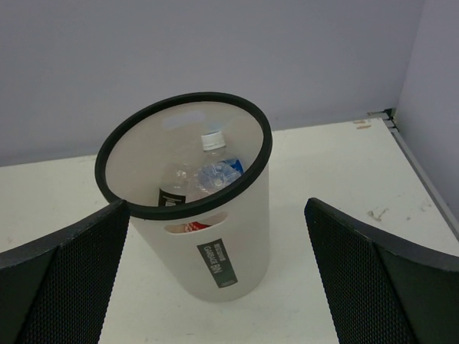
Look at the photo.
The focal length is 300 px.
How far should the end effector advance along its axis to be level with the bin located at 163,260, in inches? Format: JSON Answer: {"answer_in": 2.6}
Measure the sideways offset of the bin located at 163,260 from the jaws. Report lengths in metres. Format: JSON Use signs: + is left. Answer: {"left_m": 0.068}
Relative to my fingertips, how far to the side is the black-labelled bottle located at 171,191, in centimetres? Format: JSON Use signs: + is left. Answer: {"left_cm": 6.5}
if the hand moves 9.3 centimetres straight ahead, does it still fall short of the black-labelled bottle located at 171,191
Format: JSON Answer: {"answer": true}
